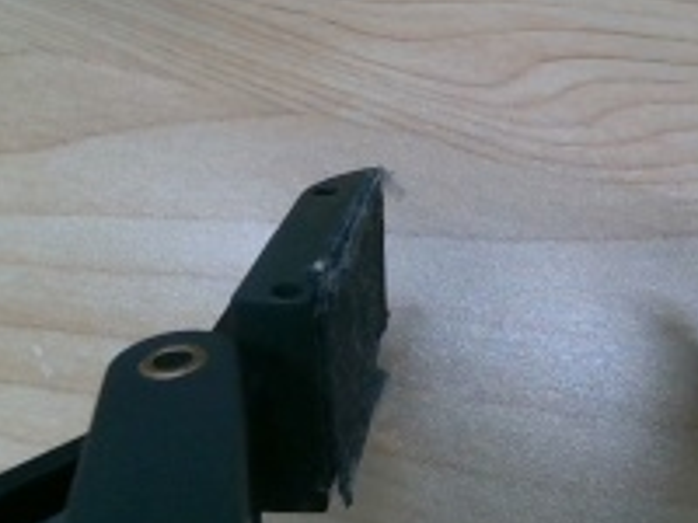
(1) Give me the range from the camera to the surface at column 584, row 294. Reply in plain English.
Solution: 0.113 meters or so.
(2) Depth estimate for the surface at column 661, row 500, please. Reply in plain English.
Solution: 0.098 meters or so.
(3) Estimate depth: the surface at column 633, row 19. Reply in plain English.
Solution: The depth is 0.137 meters.
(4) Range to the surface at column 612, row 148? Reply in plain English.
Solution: 0.124 meters from the camera.
